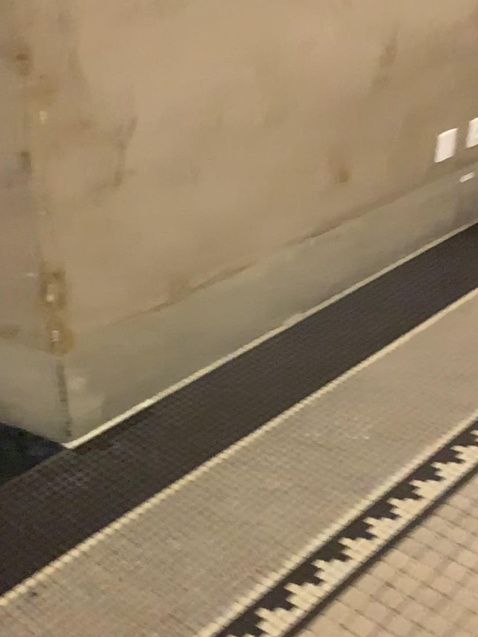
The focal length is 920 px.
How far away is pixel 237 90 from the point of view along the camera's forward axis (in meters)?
2.00

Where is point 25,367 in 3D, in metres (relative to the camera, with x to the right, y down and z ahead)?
(-0.44, 0.10, 1.88)

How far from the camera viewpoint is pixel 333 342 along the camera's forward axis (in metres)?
2.32

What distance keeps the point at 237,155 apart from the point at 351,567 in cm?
94

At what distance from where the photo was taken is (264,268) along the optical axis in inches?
90.2

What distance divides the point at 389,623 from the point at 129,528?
50cm

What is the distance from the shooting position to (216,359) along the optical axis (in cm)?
224

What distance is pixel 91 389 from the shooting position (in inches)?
76.4

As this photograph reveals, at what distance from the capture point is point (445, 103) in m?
2.72

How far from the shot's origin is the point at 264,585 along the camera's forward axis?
1559 millimetres

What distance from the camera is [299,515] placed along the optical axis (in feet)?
5.64

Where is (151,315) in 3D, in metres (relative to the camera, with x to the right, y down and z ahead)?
(-0.19, 0.00, 2.01)

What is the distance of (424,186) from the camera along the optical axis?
277cm

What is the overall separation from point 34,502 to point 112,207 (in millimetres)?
595

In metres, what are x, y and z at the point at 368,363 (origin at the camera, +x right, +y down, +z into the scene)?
(0.31, 0.11, 2.22)
